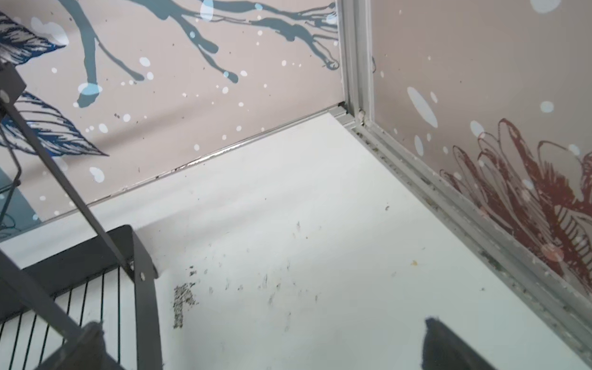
Which is farther out, the surface at (336,341) or the surface at (26,300)?
The surface at (336,341).
Any idea how far the surface at (320,293) is from the surface at (26,300)?
Roughly 238 mm.
Find the distance between the surface at (478,136) and the camera.
Roughly 374 mm.
how far away is the surface at (396,63) from the camera in this shot
Roughly 458 mm.
how far between the surface at (478,136) and the surface at (336,341)
Roughly 256 mm.
So how far is the surface at (396,63) from the surface at (313,84)?
Roughly 145 mm.
Am I right that the surface at (313,84) is closer to the camera than the surface at (456,177), or not?
No.
